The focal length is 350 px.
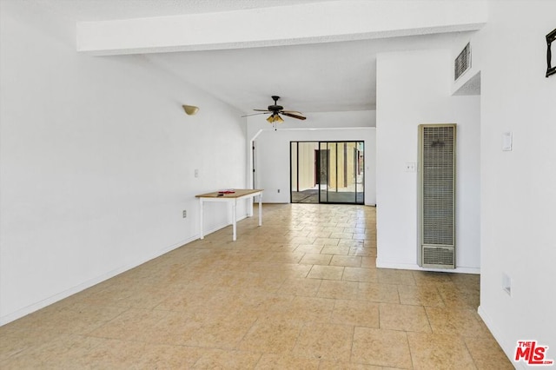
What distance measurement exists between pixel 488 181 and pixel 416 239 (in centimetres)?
147

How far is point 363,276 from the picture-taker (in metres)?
3.57

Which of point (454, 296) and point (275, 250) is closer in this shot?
point (454, 296)

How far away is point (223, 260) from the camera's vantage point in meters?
4.24

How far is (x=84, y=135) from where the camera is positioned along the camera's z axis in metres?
3.25

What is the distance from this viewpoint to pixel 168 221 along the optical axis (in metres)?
4.64

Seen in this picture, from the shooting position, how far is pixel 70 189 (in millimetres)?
3092

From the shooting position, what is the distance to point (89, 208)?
3309mm

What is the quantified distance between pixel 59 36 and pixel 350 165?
864 centimetres

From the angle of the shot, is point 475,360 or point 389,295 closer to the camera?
point 475,360

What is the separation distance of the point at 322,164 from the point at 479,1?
8208 mm

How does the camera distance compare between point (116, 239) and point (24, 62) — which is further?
point (116, 239)

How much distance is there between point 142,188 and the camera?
409cm

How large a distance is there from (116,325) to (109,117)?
6.86ft

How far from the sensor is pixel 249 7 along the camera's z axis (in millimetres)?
2752

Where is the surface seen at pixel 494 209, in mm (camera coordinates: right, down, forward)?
(1434, 164, 2289)

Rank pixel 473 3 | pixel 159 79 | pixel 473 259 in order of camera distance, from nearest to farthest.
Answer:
pixel 473 3, pixel 473 259, pixel 159 79

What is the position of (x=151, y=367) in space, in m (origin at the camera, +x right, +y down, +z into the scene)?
(-0.72, 1.04, 1.98)

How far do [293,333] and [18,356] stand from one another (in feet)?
5.60

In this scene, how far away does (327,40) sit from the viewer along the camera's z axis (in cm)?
279

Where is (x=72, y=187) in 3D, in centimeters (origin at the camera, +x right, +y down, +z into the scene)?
(-185, 2, 311)

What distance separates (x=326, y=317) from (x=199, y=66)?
10.8 feet

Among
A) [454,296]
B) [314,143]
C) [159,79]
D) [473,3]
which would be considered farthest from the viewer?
[314,143]
